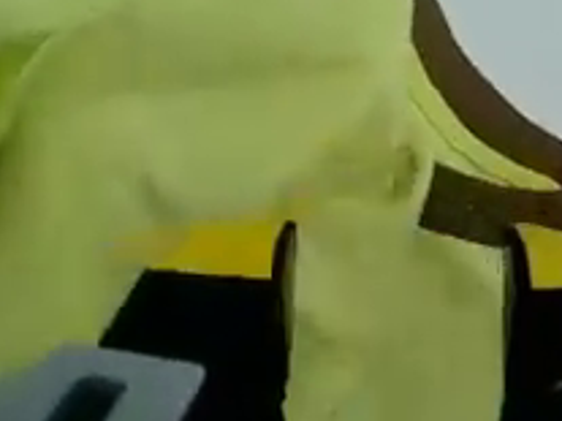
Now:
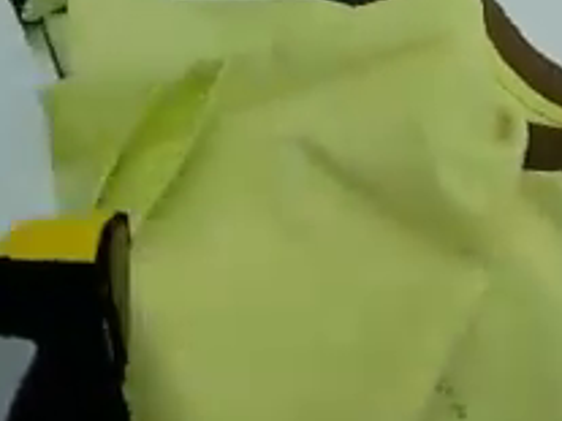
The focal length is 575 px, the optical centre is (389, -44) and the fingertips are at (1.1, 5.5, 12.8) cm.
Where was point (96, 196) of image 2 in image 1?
out of view
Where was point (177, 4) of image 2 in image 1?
out of view
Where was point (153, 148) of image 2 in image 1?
out of view
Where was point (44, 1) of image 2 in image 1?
out of view
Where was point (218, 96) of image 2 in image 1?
[37, 79]
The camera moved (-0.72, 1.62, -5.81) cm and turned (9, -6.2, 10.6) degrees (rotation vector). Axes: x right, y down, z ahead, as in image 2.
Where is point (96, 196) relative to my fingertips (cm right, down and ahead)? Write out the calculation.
In image 1: out of view, so can't triangulate
Estimated depth: about 14.5 cm
Right of the camera: about -8.8 cm
Down from the camera: about 7.2 cm
From the fingertips = (right, down, depth) - fingertips = (-8.8, 7.2, 14.5) - (1.1, 5.5, 12.8) = (-9.9, 1.7, 1.7) cm
Would closing now pinch that exact spot? no
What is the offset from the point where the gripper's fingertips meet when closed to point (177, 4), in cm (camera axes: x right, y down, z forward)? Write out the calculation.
In image 1: out of view, so can't triangulate
Estimated depth: about 23.7 cm
Right of the camera: about -9.2 cm
Down from the camera: about 2.1 cm
From the fingertips = (right, down, depth) - fingertips = (-9.2, 2.1, 23.7) - (1.1, 5.5, 12.8) = (-10.3, -3.4, 10.9) cm
Would closing now pinch that exact spot? no
